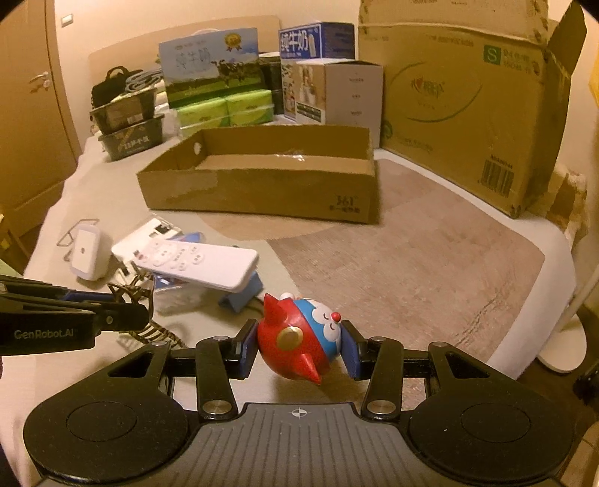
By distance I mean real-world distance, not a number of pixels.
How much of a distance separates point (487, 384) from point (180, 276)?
0.733 ft

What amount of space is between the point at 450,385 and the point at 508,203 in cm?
41.1

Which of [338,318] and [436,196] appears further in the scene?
[436,196]

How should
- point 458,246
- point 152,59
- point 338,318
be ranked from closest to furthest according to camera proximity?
point 338,318
point 458,246
point 152,59

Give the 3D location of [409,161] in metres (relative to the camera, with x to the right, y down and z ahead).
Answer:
(0.212, -0.189, 0.489)

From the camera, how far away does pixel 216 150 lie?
0.527m

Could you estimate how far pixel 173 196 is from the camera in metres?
0.365

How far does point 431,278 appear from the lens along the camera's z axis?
0.864 ft

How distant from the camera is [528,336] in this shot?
0.199 m

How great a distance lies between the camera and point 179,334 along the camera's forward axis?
229mm

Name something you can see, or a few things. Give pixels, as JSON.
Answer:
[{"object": "door", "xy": [29, 112]}, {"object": "white lamp stand", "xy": [562, 344]}]

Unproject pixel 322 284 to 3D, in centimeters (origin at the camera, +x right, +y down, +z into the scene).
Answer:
(2.2, 2.5, 26.8)

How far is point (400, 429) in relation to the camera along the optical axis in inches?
2.00

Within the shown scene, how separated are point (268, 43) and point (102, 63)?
3.700ft

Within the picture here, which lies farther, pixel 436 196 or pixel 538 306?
pixel 436 196

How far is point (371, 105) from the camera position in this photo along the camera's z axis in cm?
47.2

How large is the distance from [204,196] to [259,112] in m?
0.459

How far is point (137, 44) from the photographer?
43.20 inches
